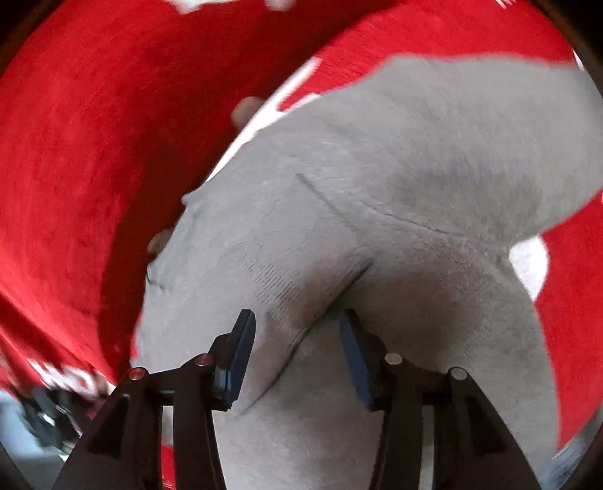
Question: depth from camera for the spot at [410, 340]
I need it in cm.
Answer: 11.2 cm or so.

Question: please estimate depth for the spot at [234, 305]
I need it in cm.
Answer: 18.5 cm.

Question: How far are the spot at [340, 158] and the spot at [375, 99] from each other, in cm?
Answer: Straight line: 6.1 cm.

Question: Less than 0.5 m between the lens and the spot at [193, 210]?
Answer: yes

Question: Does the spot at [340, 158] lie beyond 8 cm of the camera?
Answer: yes

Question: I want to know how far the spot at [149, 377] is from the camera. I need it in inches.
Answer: The camera is 2.6 in from the spot at [149, 377].

